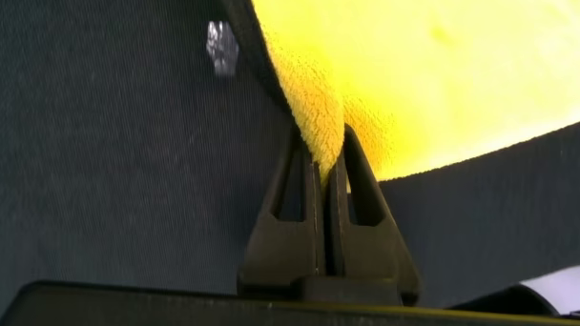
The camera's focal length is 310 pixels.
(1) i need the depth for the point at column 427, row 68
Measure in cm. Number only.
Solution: 18.3
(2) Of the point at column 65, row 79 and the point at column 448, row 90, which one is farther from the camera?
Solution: point at column 448, row 90
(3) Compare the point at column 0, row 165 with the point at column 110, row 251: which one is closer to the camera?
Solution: point at column 0, row 165
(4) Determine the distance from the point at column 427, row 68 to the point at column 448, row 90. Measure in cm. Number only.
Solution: 1.9
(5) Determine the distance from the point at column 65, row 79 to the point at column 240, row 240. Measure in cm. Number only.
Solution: 12.5
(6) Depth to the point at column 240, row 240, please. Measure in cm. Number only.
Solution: 18.8
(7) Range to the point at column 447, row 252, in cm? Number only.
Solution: 23.6
